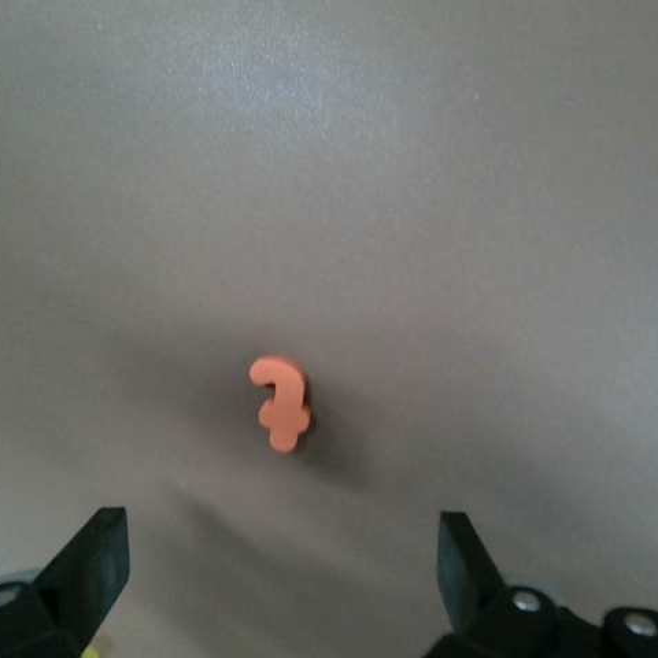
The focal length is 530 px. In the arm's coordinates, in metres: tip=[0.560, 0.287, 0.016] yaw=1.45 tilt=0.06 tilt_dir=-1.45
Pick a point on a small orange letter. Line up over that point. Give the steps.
Small orange letter: pixel (284, 414)
Spot straight below the gripper: (295, 493)
Error right in the picture ≈ -0.003 m
Error up in the picture ≈ 0.031 m
Picture right, in the arm's axes = (cos(yaw), sin(yaw)) = (cos(1.45), sin(1.45)) = (0.121, 0.993)
Picture up, in the arm's axes = (-sin(yaw), cos(yaw)) = (-0.993, 0.121)
Move = error right × picture right + error up × picture up = -0.003 × (0.121, 0.993) + 0.031 × (-0.993, 0.121) = (-0.031, 0.001) m
New position = tip + move = (0.560, 0.287) + (-0.031, 0.001) = (0.529, 0.288) m
Length of the move = √((-0.031)² + 0.001²) = 0.031 m
Lined up to begin with (within 0.02 m)? 0.031 ≥ 0.02, so no
